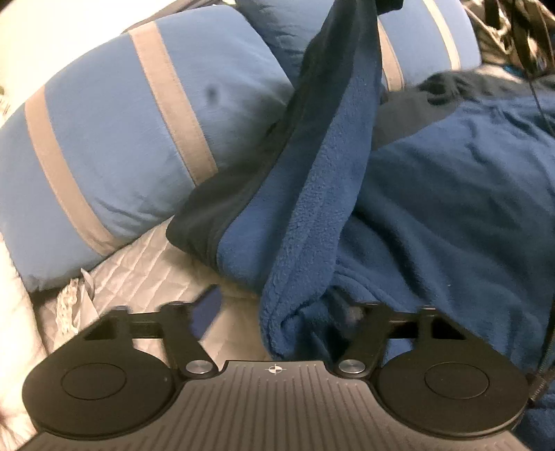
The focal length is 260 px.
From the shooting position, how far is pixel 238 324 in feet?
0.684

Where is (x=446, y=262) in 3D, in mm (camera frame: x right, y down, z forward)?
(124, 24, 155)

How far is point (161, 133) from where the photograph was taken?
0.309 meters

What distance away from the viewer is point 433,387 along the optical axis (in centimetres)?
4.4

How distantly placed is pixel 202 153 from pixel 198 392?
339 mm

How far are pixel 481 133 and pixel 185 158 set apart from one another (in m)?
0.419

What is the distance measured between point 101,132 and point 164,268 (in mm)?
214

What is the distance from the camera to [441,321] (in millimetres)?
75

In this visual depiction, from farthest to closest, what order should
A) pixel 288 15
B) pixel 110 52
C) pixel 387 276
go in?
pixel 288 15
pixel 110 52
pixel 387 276

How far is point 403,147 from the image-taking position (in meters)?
0.266

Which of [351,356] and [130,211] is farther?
[130,211]

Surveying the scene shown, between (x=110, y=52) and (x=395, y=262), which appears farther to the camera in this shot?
(x=110, y=52)

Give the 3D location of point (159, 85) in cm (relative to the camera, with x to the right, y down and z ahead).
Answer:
(-16.7, -20.3, 29.0)

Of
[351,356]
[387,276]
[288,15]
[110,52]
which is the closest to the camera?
[351,356]

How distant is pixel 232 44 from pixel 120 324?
1.317 feet

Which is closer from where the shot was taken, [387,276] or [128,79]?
[387,276]

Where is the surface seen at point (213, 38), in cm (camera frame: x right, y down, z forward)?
(-9.8, -29.5, 30.3)

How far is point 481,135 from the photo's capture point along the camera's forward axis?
24.0 cm

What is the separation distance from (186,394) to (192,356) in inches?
0.59

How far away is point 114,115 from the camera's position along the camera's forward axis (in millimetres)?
277

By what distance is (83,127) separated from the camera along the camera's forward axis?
26.3 centimetres

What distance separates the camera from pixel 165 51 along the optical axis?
282 millimetres

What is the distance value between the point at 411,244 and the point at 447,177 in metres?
0.104
